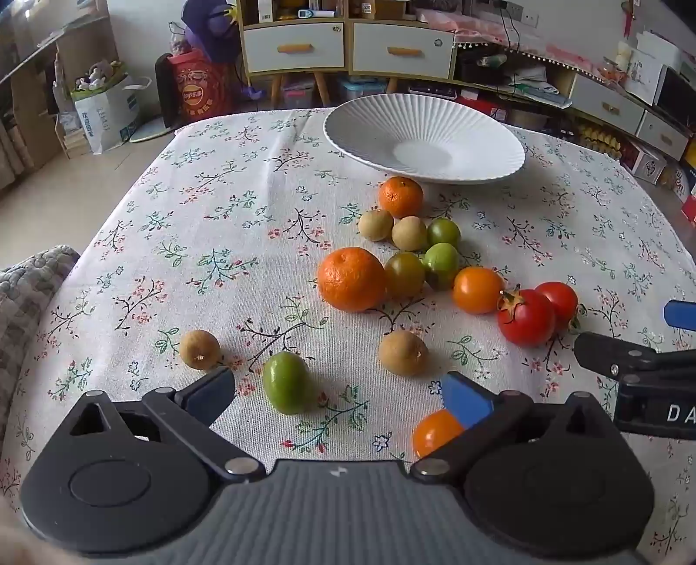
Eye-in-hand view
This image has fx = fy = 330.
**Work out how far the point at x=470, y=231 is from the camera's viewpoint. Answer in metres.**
0.256 meters.

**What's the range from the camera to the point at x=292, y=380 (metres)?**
0.164 meters.

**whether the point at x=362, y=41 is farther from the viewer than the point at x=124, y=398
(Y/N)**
Y.

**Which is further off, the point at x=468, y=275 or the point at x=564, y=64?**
The point at x=564, y=64.

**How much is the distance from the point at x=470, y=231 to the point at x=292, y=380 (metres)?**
0.192 meters.

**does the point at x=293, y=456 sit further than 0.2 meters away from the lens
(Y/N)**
N.

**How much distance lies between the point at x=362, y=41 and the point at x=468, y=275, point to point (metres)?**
1.106 meters.

